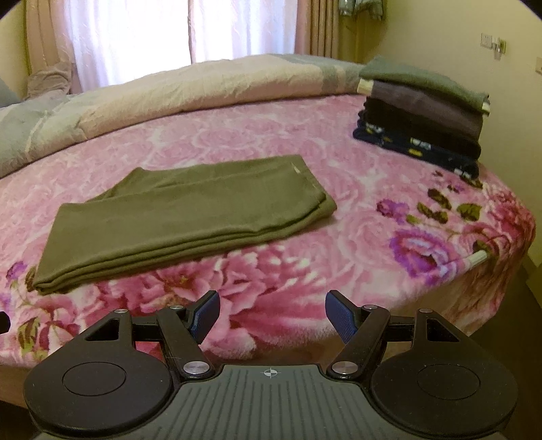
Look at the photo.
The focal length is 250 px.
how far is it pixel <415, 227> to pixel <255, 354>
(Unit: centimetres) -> 27.4
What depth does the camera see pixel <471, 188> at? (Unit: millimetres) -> 404
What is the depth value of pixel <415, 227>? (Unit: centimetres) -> 32.2
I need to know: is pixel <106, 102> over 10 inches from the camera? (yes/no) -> Yes.
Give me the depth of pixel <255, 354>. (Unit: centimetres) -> 21.4
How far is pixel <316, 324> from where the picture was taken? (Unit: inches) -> 8.9
